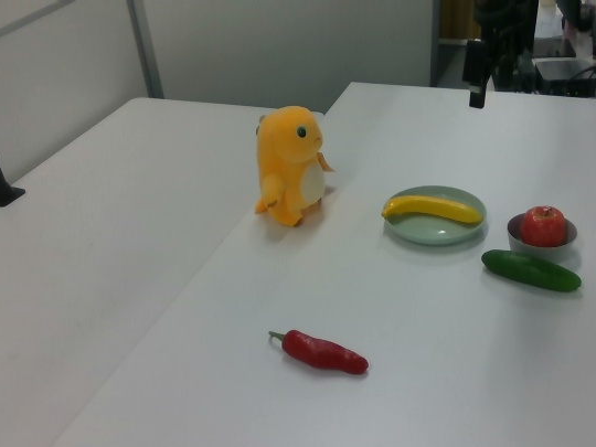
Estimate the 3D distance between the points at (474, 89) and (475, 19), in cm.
9.7
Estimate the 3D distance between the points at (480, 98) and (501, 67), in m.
0.095
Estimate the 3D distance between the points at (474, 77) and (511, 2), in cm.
10.7
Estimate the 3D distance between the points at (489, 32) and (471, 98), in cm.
9.4
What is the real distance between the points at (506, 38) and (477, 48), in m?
0.074
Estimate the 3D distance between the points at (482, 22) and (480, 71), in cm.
6.8
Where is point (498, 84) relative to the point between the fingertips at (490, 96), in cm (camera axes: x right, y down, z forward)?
2.0, -2.6, 2.9
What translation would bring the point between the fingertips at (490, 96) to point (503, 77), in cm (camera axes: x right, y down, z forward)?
2.5, -3.4, 1.8
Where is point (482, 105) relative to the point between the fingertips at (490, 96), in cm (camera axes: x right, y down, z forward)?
-2.2, 2.3, -3.9
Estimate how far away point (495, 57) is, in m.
0.957
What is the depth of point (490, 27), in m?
0.935
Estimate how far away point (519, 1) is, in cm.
91.4
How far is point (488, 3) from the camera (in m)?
0.921
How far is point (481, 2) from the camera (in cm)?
92.7
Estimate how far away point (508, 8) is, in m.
0.915
